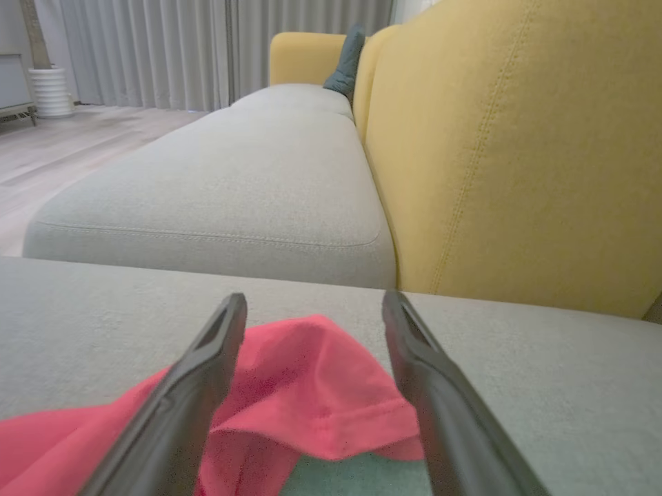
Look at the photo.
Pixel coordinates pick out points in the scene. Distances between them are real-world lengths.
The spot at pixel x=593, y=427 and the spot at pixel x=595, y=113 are 0.271 m apart.
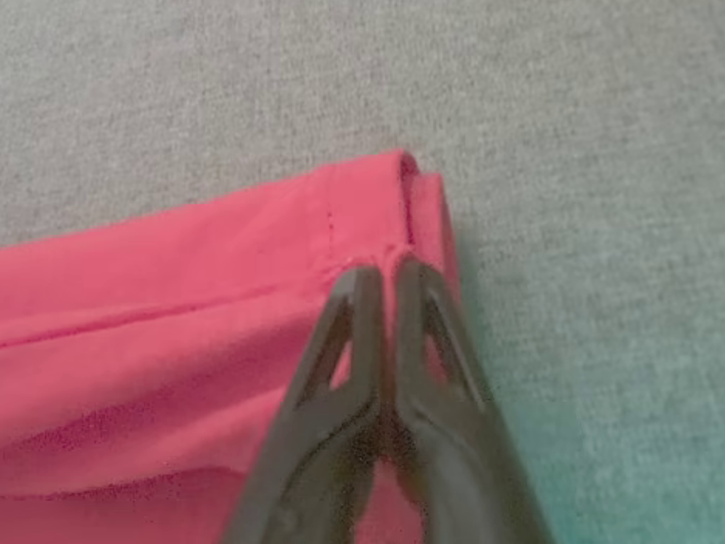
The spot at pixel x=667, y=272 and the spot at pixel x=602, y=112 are 0.040 m apart.
